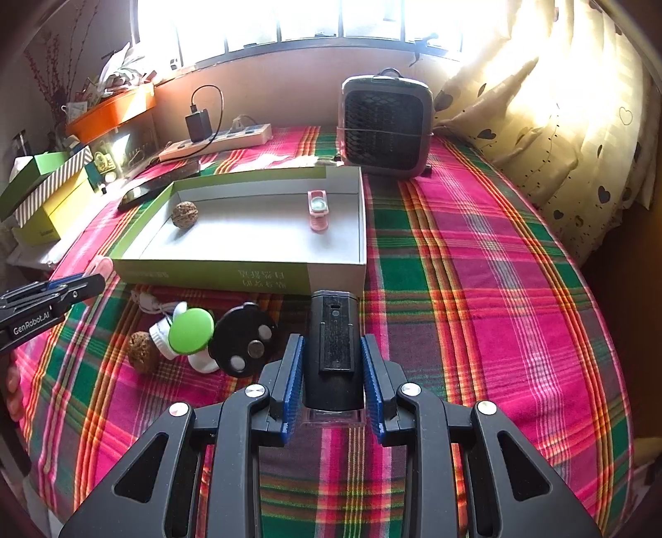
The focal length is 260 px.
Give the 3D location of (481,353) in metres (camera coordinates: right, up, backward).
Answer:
(0.106, -0.053, -0.149)

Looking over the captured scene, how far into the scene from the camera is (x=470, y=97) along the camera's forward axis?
36.6cm

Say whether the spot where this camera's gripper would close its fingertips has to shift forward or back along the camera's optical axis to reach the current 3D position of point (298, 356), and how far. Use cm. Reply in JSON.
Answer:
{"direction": "back", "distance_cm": 2.7}

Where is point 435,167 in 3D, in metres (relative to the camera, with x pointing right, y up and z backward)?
(0.165, 0.170, -0.342)

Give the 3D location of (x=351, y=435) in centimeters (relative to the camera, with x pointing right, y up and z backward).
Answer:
(1.3, -8.8, -12.3)

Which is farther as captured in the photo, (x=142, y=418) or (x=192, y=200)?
(x=192, y=200)

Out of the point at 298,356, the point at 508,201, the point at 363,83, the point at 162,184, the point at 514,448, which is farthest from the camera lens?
the point at 162,184

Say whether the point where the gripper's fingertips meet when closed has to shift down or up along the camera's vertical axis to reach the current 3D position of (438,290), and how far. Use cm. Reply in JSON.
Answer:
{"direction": "up", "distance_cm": 2.6}

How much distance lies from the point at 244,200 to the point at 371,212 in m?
0.148

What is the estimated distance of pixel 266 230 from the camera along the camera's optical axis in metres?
0.240

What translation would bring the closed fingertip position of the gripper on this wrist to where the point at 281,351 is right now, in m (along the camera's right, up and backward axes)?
(-0.032, -0.012, -0.030)

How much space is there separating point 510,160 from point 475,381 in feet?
1.729

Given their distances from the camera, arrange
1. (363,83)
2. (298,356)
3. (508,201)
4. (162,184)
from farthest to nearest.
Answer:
1. (162,184)
2. (508,201)
3. (363,83)
4. (298,356)

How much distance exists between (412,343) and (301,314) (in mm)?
79

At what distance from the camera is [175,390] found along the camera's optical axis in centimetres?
13.8

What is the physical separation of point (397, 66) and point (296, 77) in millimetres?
226

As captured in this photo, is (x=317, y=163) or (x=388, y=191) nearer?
(x=388, y=191)

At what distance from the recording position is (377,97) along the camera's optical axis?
0.235 m

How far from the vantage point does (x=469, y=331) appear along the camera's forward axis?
0.530ft

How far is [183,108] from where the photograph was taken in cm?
48.6

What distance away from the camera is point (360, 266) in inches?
6.23

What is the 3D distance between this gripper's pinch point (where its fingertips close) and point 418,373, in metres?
0.062

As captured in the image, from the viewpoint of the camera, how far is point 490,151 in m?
0.440

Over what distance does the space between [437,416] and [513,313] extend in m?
0.158

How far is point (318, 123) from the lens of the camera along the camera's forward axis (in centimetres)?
52.1

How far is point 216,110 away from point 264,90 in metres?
0.140

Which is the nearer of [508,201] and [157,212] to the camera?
[157,212]
